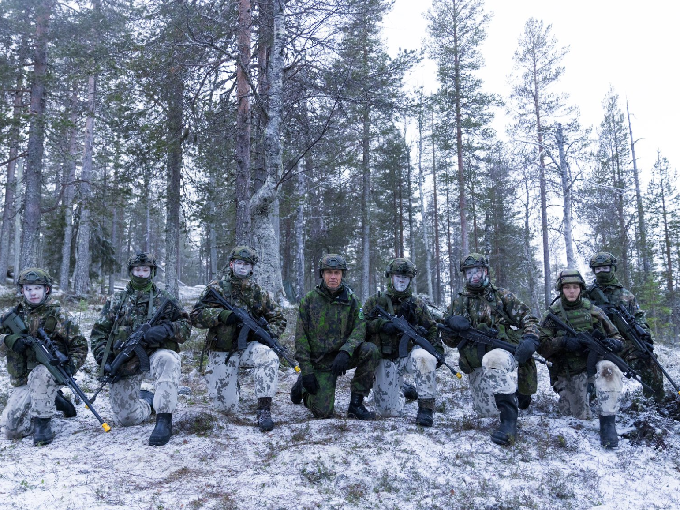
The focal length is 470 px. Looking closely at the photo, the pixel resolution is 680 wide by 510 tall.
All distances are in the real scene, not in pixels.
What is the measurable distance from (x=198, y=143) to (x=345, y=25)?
180 inches

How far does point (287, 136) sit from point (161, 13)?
11.9 feet

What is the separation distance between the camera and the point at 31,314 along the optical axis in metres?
5.45

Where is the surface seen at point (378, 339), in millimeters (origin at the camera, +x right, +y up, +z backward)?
(500, -1081, -5981)

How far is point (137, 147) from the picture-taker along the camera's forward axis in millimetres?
11219

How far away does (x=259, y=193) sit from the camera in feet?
28.3

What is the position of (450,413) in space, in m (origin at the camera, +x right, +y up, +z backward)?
(1.46, -2.08, -6.13)

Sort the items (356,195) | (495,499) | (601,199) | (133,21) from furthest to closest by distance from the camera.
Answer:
(356,195) → (601,199) → (133,21) → (495,499)

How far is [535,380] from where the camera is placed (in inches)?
225

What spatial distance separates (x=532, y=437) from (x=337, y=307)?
2619mm

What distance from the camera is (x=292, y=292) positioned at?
2313cm

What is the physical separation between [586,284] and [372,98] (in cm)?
561

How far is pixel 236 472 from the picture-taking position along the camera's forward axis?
4.14 metres

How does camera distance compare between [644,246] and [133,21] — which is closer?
[133,21]

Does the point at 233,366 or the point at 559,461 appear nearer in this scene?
the point at 559,461

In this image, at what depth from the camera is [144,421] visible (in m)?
5.63

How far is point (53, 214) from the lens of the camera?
27.0 metres

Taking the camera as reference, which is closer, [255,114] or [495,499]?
[495,499]

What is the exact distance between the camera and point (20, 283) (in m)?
5.30

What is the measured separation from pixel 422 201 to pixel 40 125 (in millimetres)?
18197

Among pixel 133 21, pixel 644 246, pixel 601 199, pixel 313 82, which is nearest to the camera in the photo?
pixel 313 82

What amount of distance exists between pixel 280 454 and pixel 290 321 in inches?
365

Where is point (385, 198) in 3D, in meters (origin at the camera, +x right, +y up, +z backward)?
(2.62, 3.22, -26.44)
